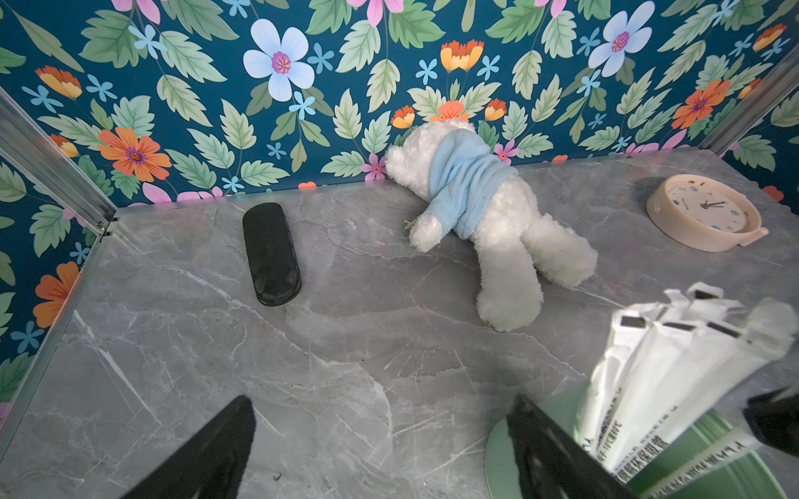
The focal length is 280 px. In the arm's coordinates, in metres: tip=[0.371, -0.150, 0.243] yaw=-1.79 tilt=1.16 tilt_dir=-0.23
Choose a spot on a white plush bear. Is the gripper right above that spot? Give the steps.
White plush bear: pixel (517, 236)
Where the gripper would land: (381, 466)
Error right in the image ≈ 0.167 m
Error up in the image ≈ 0.211 m
Image right, in the arm's axes = (cos(yaw), sin(yaw)) = (cos(-1.79), sin(-1.79)) = (-0.217, -0.976)
Image up, in the arm's axes = (-sin(yaw), cos(yaw)) = (0.976, -0.217)
Move = error right · image right + error up · image up = 0.167 · (-0.217, -0.976) + 0.211 · (0.976, -0.217) = (0.170, -0.209) m
New position = tip + move = (0.371, -0.150) + (0.170, -0.209) = (0.541, -0.359) m
Length of the move = √(0.170² + (-0.209)²) = 0.269 m
Lined up (within 0.02 m)? 0.269 ≥ 0.02, so no
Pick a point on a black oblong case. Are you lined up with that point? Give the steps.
Black oblong case: pixel (267, 236)
Where the gripper would land: (381, 466)
Error right in the image ≈ -0.161 m
Error up in the image ≈ 0.243 m
Image right, in the arm's axes = (cos(yaw), sin(yaw)) = (cos(-1.79), sin(-1.79)) = (-0.217, -0.976)
Image up, in the arm's axes = (-sin(yaw), cos(yaw)) = (0.976, -0.217)
Move = error right · image right + error up · image up = -0.161 · (-0.217, -0.976) + 0.243 · (0.976, -0.217) = (0.272, 0.104) m
New position = tip + move = (0.371, -0.150) + (0.272, 0.104) = (0.643, -0.046) m
Length of the move = √(0.272² + 0.104²) = 0.291 m
Lined up (within 0.02 m)? 0.291 ≥ 0.02, so no
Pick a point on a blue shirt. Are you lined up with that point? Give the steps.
Blue shirt: pixel (467, 172)
Where the gripper would land: (381, 466)
Error right in the image ≈ 0.108 m
Error up in the image ≈ 0.281 m
Image right, in the arm's axes = (cos(yaw), sin(yaw)) = (cos(-1.79), sin(-1.79)) = (-0.217, -0.976)
Image up, in the arm's axes = (-sin(yaw), cos(yaw)) = (0.976, -0.217)
Move = error right · image right + error up · image up = 0.108 · (-0.217, -0.976) + 0.281 · (0.976, -0.217) = (0.251, -0.166) m
New position = tip + move = (0.371, -0.150) + (0.251, -0.166) = (0.622, -0.316) m
Length of the move = √(0.251² + (-0.166)²) = 0.301 m
Lined up (within 0.02 m)? 0.301 ≥ 0.02, so no
